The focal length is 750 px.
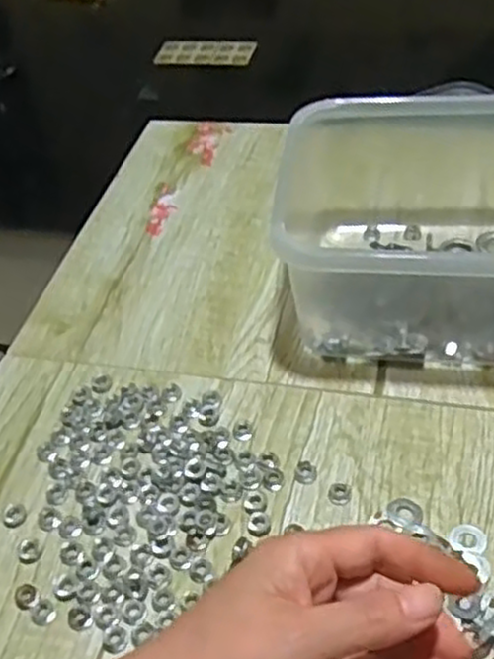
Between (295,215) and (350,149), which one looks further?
(350,149)

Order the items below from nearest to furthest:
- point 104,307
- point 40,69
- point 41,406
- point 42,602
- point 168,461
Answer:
point 42,602
point 168,461
point 41,406
point 104,307
point 40,69

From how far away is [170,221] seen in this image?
578 millimetres

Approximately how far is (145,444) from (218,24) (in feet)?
2.957

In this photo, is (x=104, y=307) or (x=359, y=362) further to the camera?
(x=104, y=307)

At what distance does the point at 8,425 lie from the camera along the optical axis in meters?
0.442

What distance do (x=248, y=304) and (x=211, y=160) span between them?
0.182m

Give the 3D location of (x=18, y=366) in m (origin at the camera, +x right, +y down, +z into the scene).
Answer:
(-0.145, 0.024, 0.476)

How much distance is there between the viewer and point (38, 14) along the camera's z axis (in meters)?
0.982

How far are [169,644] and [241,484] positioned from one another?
152mm

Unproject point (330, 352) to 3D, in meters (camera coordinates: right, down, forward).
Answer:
(0.050, 0.014, 0.450)

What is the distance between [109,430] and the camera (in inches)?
16.89

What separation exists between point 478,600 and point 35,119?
2.844 ft

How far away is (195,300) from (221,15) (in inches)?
30.75

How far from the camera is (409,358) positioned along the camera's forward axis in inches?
17.44

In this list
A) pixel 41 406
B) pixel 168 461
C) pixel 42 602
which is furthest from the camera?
pixel 41 406

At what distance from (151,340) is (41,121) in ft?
2.059

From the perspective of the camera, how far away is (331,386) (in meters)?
0.444

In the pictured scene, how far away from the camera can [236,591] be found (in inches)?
10.09

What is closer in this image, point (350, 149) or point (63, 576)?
point (63, 576)

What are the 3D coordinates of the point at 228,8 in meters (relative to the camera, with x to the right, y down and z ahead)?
(-0.027, -0.466, 1.146)

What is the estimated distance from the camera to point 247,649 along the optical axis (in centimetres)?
23.8

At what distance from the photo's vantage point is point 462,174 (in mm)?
584
